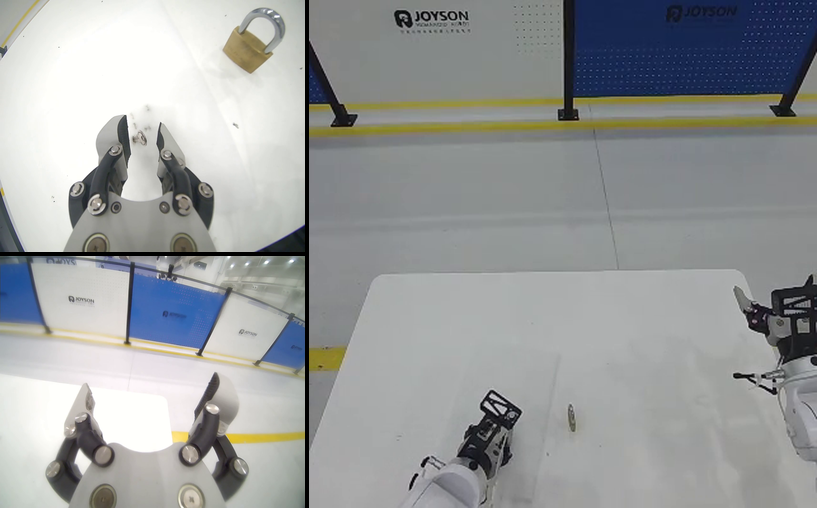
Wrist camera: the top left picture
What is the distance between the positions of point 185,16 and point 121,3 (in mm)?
112

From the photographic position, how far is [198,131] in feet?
0.437

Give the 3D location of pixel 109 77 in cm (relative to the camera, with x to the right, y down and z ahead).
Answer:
(-5.2, -7.5, 16.9)

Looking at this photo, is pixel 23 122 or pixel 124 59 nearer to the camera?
pixel 124 59

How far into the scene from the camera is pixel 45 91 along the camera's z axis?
0.204 m

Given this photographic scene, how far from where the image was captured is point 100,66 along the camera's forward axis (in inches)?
6.89

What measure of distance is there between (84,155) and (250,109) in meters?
0.224

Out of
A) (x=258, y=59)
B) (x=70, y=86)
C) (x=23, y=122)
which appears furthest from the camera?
(x=23, y=122)

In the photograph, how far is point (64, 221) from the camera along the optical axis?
0.173 metres

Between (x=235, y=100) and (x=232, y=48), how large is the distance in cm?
5.8

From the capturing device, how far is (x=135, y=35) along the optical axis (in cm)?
16.4

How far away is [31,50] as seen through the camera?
9.11 inches

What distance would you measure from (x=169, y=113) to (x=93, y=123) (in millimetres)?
112

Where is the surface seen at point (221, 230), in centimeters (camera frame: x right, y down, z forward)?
(8.8, 11.7, 11.9)

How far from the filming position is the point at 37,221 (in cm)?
18.9

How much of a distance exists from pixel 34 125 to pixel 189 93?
27.6 cm

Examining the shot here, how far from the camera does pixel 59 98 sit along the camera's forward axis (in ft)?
0.634

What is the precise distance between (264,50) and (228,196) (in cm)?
15.1

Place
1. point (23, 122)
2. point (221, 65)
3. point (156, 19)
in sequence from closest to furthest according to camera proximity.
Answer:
point (221, 65) → point (156, 19) → point (23, 122)

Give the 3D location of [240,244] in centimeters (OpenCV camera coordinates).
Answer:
(11.1, 13.3, 11.3)

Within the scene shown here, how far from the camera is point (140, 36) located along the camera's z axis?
16.2 cm

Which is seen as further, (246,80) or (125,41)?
(125,41)
